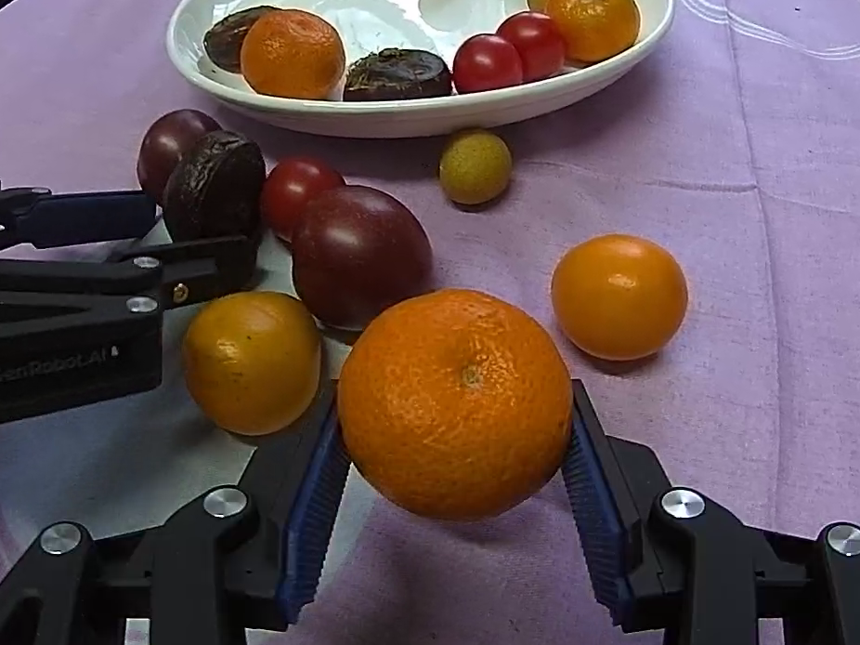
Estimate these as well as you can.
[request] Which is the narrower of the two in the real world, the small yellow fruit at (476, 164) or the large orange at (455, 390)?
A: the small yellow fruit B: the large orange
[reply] A: the small yellow fruit
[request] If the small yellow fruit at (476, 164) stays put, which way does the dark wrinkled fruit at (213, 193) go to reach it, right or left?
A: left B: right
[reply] B: right
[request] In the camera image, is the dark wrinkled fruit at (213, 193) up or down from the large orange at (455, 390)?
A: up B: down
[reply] A: up
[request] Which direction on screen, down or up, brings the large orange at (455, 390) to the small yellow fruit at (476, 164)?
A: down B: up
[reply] B: up
